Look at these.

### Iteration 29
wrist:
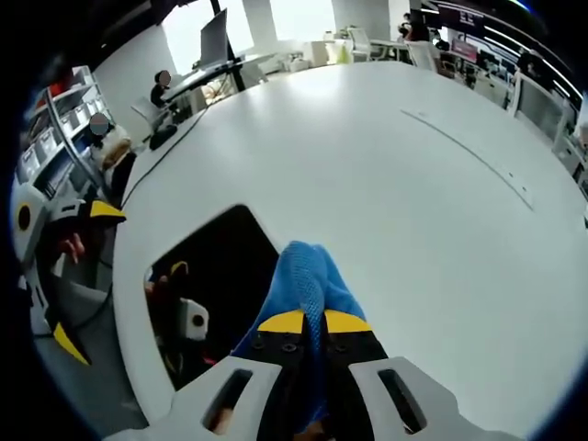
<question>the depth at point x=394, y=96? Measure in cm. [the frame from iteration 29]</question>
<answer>32.9</answer>

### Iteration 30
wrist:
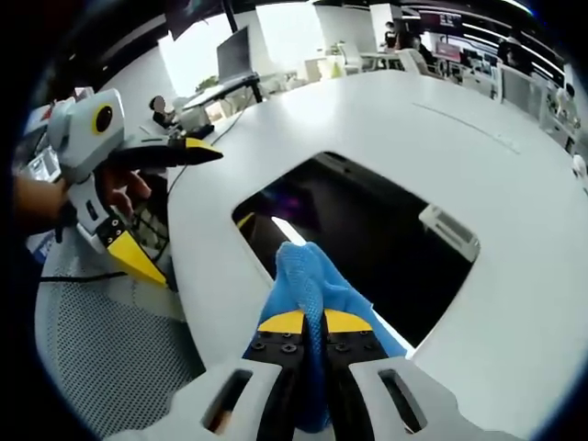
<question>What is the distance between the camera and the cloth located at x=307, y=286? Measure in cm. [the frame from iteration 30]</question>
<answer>11.4</answer>
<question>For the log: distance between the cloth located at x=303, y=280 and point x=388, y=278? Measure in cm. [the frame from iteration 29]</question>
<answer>7.1</answer>
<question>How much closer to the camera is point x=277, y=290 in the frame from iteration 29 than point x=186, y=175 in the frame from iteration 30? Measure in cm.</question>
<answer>21.7</answer>
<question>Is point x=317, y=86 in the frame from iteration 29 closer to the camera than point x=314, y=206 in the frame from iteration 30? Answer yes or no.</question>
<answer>no</answer>
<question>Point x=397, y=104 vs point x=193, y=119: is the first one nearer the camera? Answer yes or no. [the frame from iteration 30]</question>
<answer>yes</answer>
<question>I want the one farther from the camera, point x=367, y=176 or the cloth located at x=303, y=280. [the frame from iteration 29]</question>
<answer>point x=367, y=176</answer>
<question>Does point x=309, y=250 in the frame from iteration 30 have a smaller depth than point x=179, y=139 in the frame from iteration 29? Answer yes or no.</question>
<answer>yes</answer>
